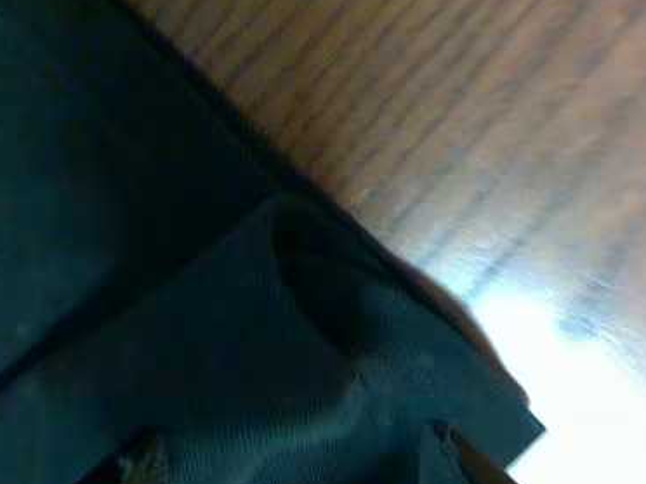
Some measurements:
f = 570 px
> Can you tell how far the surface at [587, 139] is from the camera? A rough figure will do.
About 12cm.
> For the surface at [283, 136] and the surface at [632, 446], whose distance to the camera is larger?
The surface at [632, 446].
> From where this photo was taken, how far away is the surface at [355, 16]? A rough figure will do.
About 11cm.
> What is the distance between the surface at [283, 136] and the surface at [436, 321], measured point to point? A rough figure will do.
About 5cm.
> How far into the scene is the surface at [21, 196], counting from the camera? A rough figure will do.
About 12cm.
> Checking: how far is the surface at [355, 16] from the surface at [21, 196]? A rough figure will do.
About 8cm.
